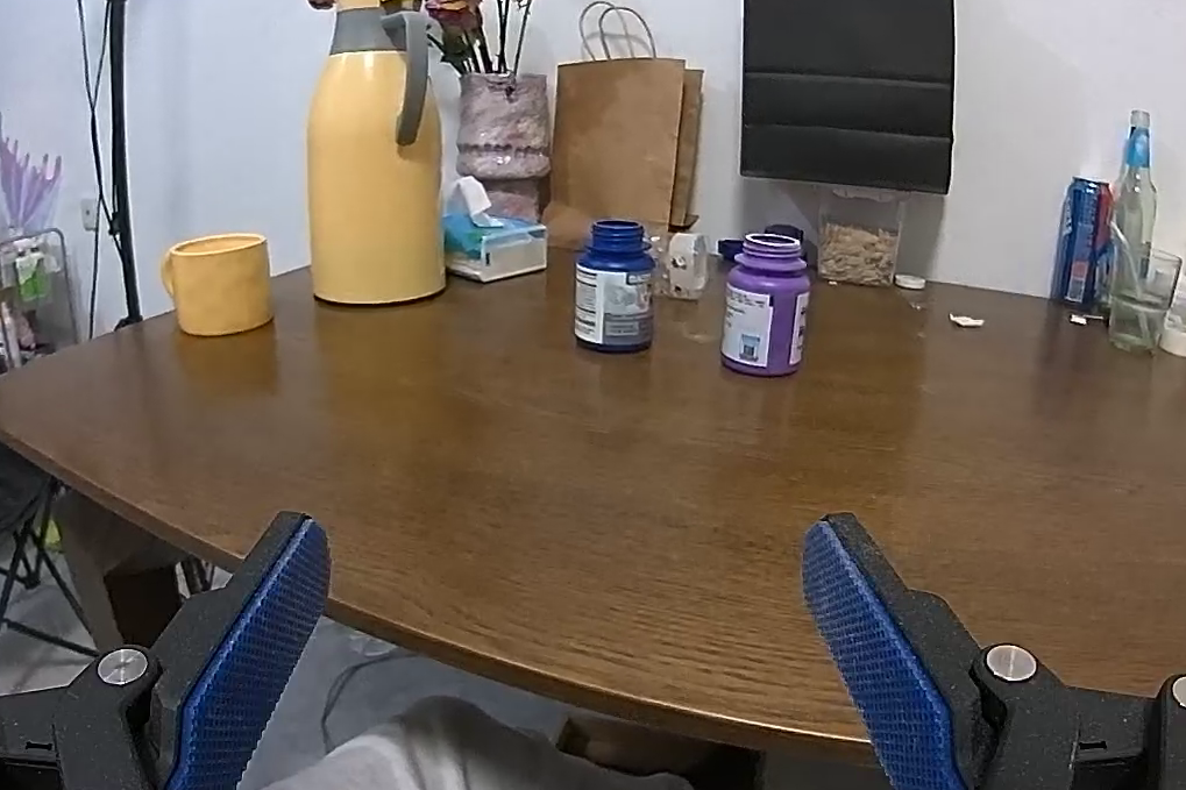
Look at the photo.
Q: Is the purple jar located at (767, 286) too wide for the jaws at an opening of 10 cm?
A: Nope.
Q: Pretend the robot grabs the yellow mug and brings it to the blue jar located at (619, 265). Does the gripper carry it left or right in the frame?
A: Right.
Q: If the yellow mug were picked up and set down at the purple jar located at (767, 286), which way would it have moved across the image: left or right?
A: Right.
